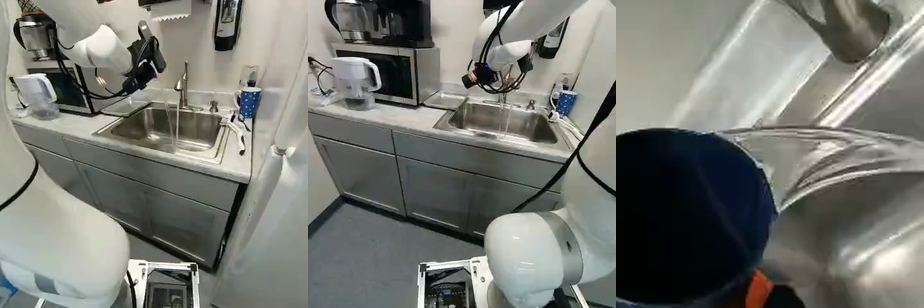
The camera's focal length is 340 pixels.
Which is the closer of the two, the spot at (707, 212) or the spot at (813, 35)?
It's the spot at (707, 212).
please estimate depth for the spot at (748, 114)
Looks like 53.0 cm.
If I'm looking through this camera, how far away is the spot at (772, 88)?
It's about 51.8 cm away.
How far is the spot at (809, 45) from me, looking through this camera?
Somewhere near 49.7 cm.
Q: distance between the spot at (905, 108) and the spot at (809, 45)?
Approximately 14.0 cm.
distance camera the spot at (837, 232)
I'd estimate 55.0 cm.
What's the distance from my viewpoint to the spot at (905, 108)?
I'd estimate 44.4 cm.
